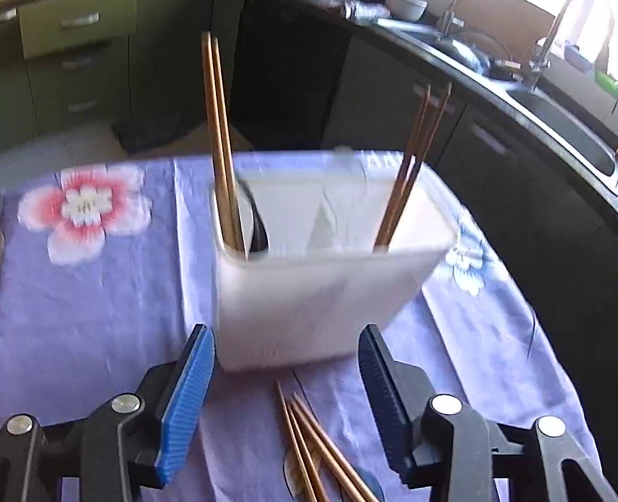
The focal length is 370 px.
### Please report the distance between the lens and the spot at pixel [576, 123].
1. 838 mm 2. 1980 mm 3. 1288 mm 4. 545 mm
1

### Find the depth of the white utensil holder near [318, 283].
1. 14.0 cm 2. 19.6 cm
2

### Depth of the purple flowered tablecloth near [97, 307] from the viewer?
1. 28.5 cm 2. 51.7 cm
1

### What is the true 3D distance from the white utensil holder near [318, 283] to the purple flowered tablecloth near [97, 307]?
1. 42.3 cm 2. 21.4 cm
2

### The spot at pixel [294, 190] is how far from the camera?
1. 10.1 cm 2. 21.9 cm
2

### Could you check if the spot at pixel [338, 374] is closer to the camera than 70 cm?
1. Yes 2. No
1

